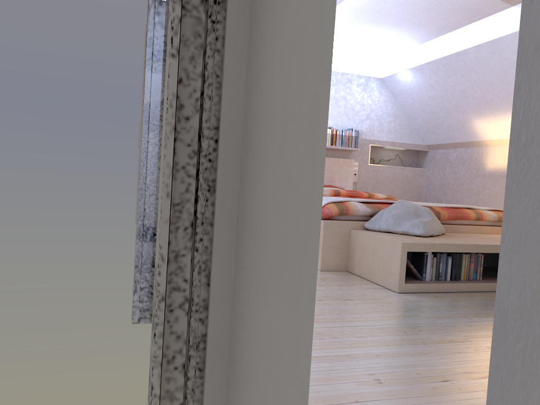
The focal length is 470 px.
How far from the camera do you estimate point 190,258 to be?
1.07 meters

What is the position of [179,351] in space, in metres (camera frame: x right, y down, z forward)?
(-0.21, 0.34, 1.07)

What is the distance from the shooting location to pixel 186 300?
3.51 ft

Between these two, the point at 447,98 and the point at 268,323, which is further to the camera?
the point at 447,98

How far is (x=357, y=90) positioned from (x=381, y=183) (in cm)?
139

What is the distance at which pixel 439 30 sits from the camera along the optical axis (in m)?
5.14

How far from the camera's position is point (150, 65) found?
188 centimetres

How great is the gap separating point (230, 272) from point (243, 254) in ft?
0.29

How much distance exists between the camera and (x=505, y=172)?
5.71 metres

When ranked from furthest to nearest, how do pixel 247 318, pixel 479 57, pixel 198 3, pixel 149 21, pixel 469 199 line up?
pixel 469 199, pixel 479 57, pixel 149 21, pixel 198 3, pixel 247 318

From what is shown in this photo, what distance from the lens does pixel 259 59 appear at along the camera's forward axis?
3.14 feet

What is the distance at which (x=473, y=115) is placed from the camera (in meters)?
5.81

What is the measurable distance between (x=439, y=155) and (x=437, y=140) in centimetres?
26

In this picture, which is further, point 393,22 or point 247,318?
point 393,22

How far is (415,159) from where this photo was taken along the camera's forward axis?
7402 mm

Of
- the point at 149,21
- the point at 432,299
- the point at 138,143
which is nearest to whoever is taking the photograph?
the point at 149,21

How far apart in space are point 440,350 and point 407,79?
5.18 meters

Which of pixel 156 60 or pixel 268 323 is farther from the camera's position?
pixel 156 60

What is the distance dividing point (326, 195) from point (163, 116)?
445 centimetres

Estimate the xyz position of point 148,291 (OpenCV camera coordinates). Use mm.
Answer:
(-499, 366, 1928)

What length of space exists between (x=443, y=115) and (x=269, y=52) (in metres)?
5.92

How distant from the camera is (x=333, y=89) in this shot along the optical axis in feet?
21.5

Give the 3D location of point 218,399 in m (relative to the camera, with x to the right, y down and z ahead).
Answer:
(-0.12, 0.46, 1.08)
